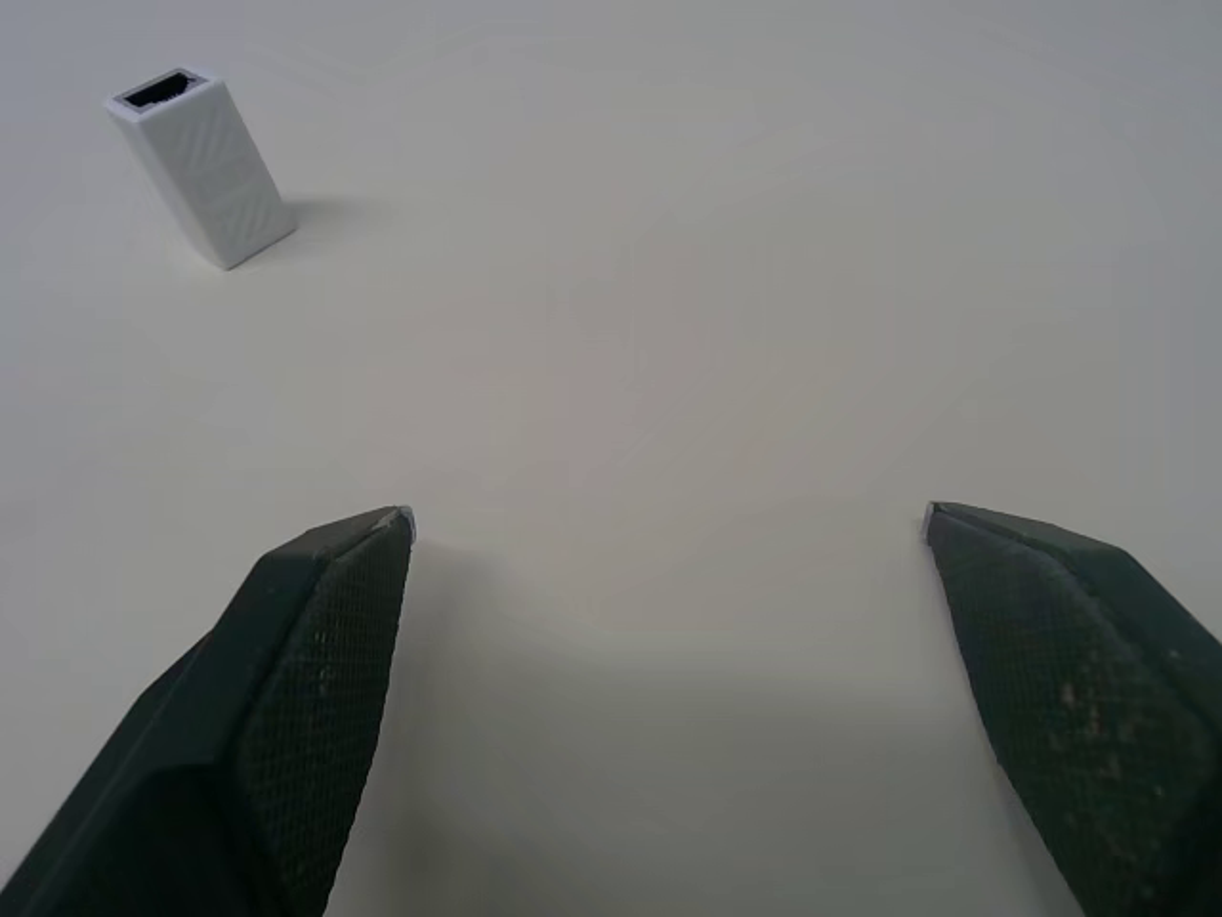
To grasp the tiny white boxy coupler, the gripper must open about 20 millimeters.
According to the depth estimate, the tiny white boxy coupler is 143 millimeters from the camera.
